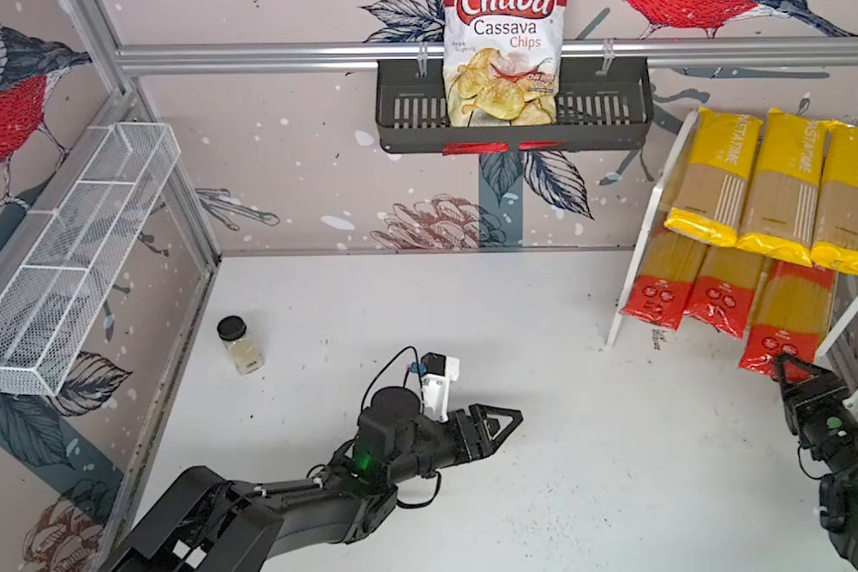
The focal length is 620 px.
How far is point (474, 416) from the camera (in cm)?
77.9
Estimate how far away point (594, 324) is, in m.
1.129
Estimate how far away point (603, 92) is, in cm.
96.5
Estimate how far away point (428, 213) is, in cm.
122.0
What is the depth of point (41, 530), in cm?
80.5
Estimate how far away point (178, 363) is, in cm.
113.5
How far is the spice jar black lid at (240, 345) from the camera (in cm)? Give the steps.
True size ≈ 11.1 cm
Opposite edges: (223, 317), (256, 373)
Size in pixels = sqrt((256 - 223)^2 + (373 - 317)^2) = 65 px
Depth = focal length * true size / size in pixels = 620 * 11.1 / 65 = 105.9 cm
